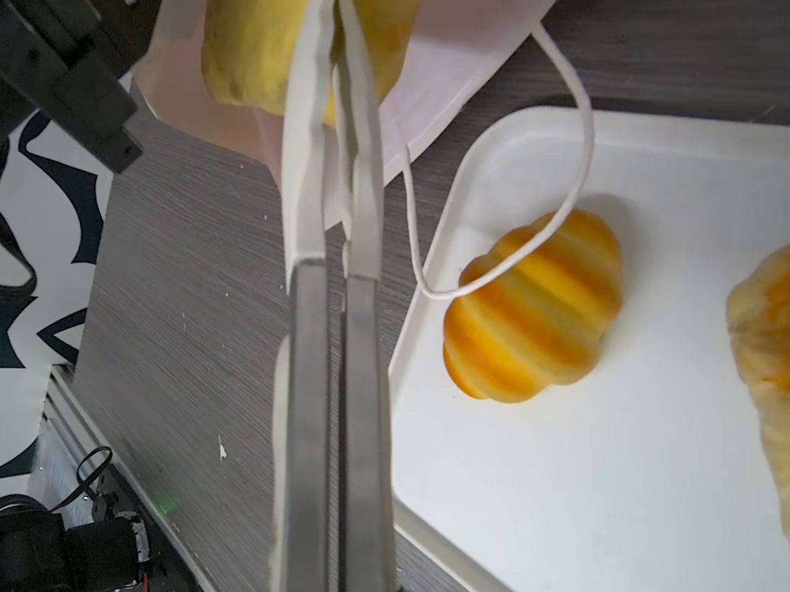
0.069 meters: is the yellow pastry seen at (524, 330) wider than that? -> No.
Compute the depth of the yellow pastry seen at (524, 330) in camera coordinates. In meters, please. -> Roughly 0.192 meters.
